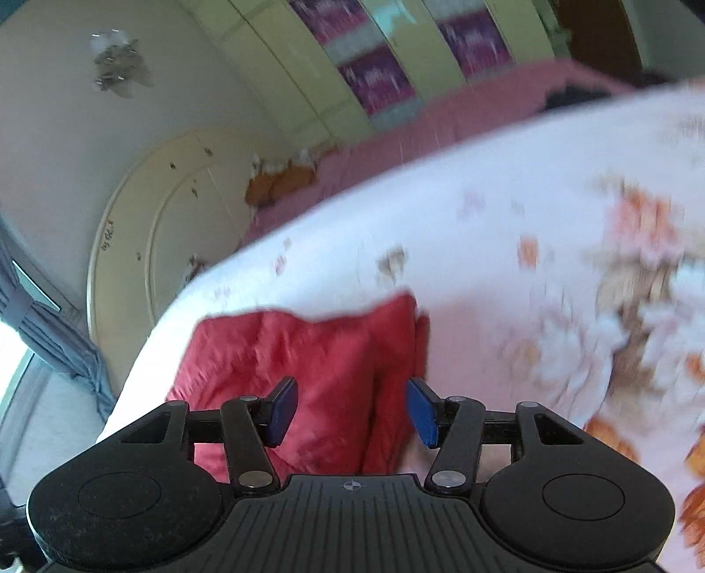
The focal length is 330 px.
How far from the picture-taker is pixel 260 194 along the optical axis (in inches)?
63.92

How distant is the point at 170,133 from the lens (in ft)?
4.189

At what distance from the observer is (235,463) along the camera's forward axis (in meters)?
0.064

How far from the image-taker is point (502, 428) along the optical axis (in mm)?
81

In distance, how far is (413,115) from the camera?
2.038 meters

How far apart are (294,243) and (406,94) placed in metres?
2.020

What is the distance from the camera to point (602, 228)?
0.229 metres

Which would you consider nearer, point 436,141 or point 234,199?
point 436,141

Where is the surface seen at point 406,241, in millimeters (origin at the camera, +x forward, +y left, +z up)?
(367, -59, 72)

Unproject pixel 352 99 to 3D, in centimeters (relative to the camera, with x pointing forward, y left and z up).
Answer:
(201.4, 1.2, 145.5)

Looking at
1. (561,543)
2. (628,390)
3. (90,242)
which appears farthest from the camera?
(90,242)

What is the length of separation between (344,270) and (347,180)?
1.223m

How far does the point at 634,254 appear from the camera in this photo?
0.644ft

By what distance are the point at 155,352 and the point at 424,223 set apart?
0.552 m

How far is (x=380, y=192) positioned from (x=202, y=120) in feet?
5.152

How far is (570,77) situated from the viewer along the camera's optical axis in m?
1.004

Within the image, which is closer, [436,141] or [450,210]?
[450,210]

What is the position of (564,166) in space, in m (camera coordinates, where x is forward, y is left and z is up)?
(0.303, -0.245, 0.161)

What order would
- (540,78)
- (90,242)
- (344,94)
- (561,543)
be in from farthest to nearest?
1. (344,94)
2. (540,78)
3. (90,242)
4. (561,543)

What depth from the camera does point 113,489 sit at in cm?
4.4

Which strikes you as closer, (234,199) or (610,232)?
(610,232)

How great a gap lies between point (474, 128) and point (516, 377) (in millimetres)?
1221

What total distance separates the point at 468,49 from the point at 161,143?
195.5cm
